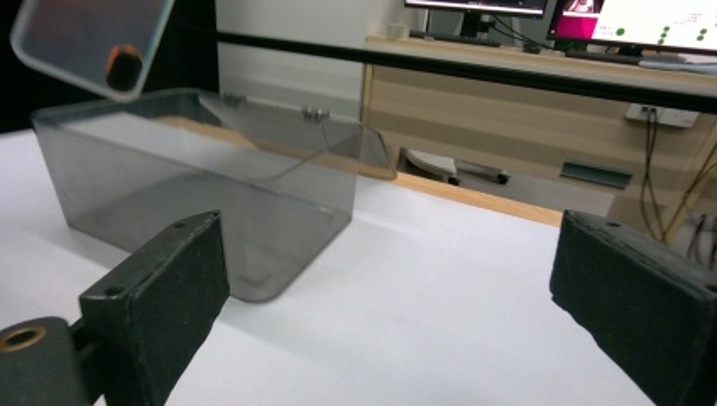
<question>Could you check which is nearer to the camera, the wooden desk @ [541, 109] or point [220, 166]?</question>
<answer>point [220, 166]</answer>
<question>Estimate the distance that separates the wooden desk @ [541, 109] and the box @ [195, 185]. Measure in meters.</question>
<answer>about 1.30 meters</answer>
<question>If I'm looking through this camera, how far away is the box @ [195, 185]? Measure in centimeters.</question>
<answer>about 23 centimeters</answer>
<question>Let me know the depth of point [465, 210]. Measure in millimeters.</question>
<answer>about 422 millimeters</answer>
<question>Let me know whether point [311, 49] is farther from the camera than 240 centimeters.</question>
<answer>nope</answer>
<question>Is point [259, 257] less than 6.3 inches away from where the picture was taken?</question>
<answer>nope</answer>
